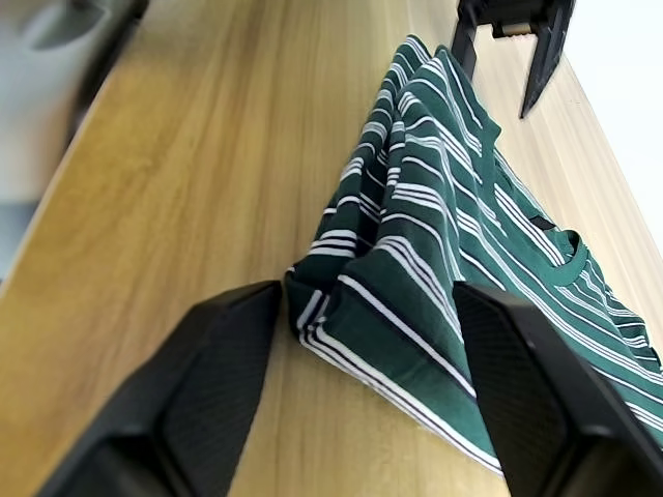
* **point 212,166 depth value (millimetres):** 124
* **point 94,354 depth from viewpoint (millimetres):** 89
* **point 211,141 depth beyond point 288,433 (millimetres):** 29
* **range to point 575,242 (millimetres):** 266
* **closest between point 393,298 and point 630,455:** point 630,455
